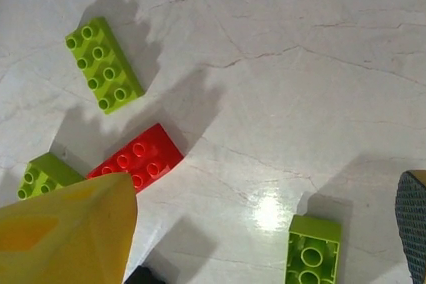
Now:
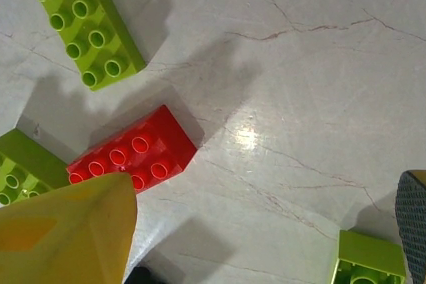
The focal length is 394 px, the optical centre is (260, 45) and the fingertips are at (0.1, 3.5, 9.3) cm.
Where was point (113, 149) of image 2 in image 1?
[119, 155]
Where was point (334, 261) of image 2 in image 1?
[288, 238]
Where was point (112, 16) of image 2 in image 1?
[120, 57]
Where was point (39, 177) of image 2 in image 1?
[64, 186]
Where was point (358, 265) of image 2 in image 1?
[304, 236]
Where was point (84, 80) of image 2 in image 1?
[100, 105]
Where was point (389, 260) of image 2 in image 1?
[330, 232]
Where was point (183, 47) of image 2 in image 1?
[170, 77]
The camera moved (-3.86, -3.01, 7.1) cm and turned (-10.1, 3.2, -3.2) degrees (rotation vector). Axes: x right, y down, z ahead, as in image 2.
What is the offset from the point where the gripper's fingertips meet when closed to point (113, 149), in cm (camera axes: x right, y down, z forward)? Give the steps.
Match in image 1: (119, 155)
Lens distortion: small
Corrected for the turn = (119, 155) rotated by (10.1, -3.2, 3.2) degrees = (94, 76)
Shift in y = 76 - 149 = -73 px
Pixels from centre = 76 - 45 = 31 px
Depth = (focal length * move down - pixels from centre * move ahead) / shift = (394 * (-3.01) - 31 * 7.1) / (-73) = (-1185.94 - 220.1) / (-73) = -1406.04 / (-73) = 19.3 cm
Right of the camera = (x - centre x) * depth / focal length = (113 - 260) * 19.3 / 394 = -7.2 cm
Down from the camera = (y - centre y) * depth / focal length = (149 - 45) * 19.3 / 394 = 5.1 cm
From the fingertips = (right, down, depth) - fingertips = (-7.2, 5.1, 19.3) - (0.1, 3.5, 9.3) = (-7.3, 1.6, 10.0) cm
Between the fingers? no
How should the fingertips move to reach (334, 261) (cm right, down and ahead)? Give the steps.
Match in image 1: (288, 238)
Lens distortion: small
Corrected for the turn = (288, 238) rotated by (10.1, -3.2, 3.2) degrees = (257, 158)
Shift in y = 158 - 261 = -103 px
Pixels from centre = 158 - 45 = 113 px
Depth = (focal length * move down - pixels from centre * move ahead) / shift = (394 * (-3.01) - 113 * 7.1) / (-103) = (-1185.94 - 802.3) / (-103) = -1988.24 / (-103) = 19.3 cm
Right of the camera = (x - centre x) * depth / focal length = (334 - 260) * 19.3 / 394 = 3.6 cm
Down from the camera = (y - centre y) * depth / focal length = (261 - 45) * 19.3 / 394 = 10.6 cm
From the fingertips = (right, down, depth) - fingertips = (3.6, 10.6, 19.3) - (0.1, 3.5, 9.3) = (3.5, 7.1, 10.0) cm
Between the fingers? no
